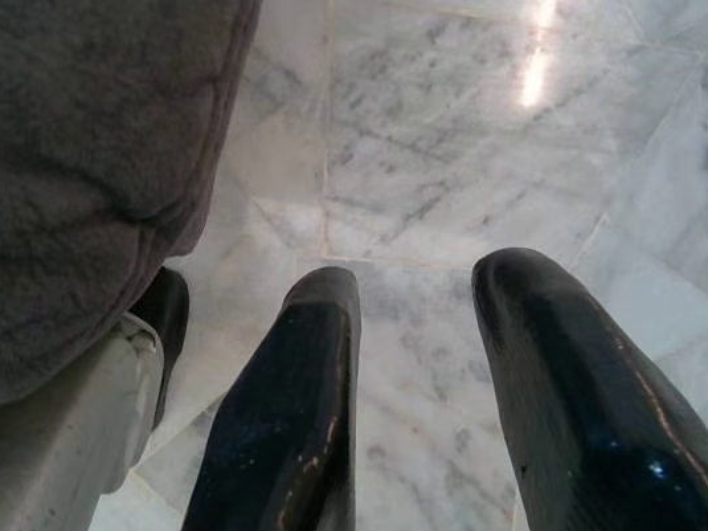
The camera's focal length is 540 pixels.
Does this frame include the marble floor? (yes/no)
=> yes
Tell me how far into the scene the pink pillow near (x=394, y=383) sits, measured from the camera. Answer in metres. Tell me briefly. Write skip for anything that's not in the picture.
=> skip
